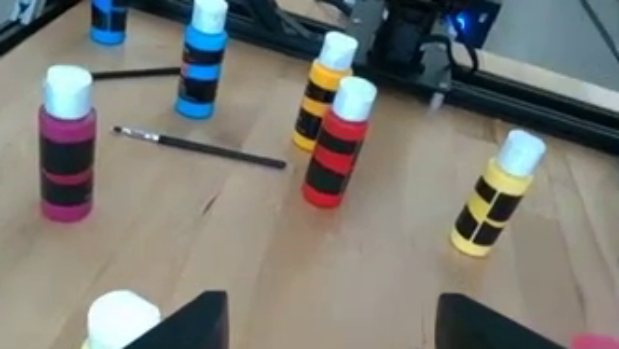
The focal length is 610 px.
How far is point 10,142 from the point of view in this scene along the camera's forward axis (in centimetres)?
44.1

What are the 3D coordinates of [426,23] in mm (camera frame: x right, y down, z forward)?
(120, -155, 644)

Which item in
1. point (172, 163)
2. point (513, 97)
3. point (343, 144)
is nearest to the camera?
point (343, 144)

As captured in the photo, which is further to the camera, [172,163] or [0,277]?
[172,163]

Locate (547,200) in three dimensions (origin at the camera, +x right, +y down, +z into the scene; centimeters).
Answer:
(21.8, 2.5, 56.6)

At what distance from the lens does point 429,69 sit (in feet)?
2.226

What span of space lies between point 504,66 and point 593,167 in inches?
8.10

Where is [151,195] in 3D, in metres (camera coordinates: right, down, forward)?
(-0.115, 0.015, 0.435)

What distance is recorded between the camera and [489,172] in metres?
0.441

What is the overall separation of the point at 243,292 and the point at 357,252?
9.8 cm

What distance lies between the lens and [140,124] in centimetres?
50.4

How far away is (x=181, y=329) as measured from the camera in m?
0.086

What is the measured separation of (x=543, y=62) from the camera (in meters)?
3.250

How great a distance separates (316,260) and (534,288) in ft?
0.562

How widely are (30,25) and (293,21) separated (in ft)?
0.893

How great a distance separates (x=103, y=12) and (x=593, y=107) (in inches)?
21.68

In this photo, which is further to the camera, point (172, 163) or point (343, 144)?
point (172, 163)

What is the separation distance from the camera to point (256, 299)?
0.381m

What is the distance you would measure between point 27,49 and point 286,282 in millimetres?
347

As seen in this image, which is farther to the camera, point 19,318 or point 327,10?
point 327,10

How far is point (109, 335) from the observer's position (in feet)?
0.722

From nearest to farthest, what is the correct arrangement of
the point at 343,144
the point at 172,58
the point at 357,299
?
the point at 357,299
the point at 343,144
the point at 172,58

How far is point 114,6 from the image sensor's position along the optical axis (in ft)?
1.897
